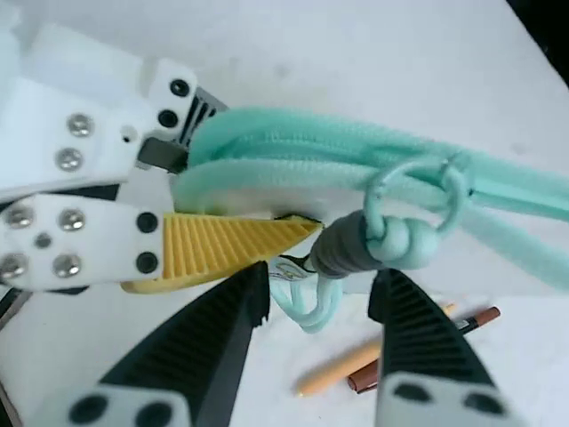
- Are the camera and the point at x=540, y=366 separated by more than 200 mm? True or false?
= True
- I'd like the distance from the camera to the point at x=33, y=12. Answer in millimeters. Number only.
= 298
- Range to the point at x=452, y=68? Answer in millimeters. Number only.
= 362
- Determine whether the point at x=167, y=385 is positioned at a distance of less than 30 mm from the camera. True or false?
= False
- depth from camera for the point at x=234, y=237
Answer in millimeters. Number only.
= 137
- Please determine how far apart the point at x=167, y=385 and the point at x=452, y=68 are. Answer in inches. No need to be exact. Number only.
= 14
